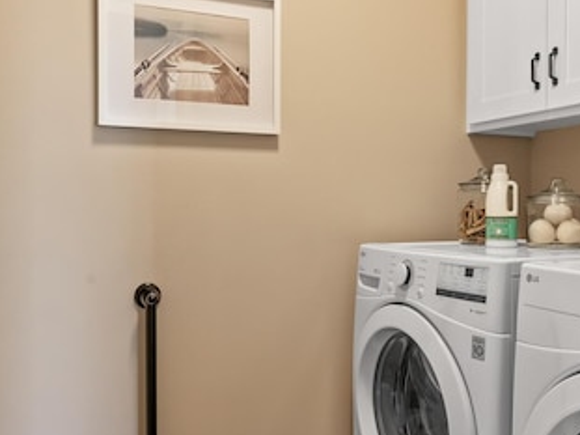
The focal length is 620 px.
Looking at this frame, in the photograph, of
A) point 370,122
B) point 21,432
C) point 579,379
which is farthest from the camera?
point 370,122

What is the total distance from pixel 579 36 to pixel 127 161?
50.7 inches

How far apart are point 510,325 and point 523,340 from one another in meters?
0.11

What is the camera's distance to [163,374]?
1.77 meters

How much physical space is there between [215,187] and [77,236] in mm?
403

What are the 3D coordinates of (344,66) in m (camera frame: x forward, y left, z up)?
(1.99, -0.18, 0.49)

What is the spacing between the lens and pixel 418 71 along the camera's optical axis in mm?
2094

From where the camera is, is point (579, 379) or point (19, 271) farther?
point (19, 271)

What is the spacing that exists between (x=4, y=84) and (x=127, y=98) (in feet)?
0.99

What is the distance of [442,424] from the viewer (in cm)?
154

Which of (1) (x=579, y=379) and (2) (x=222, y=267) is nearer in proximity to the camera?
(1) (x=579, y=379)

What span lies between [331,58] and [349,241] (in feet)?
1.93

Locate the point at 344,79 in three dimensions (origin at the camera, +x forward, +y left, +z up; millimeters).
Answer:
(1989, -177, 446)

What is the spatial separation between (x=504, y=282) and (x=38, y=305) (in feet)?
3.84

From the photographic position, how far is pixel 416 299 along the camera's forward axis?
5.02ft

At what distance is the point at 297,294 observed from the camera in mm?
1935

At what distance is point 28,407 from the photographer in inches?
64.5

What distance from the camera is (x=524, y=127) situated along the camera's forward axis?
6.89ft

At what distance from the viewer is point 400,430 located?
172cm

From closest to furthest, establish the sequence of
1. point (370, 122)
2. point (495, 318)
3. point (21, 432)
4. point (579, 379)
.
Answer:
1. point (579, 379)
2. point (495, 318)
3. point (21, 432)
4. point (370, 122)

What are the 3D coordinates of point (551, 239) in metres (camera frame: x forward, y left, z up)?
(1.76, -0.76, -0.06)

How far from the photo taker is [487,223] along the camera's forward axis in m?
1.69
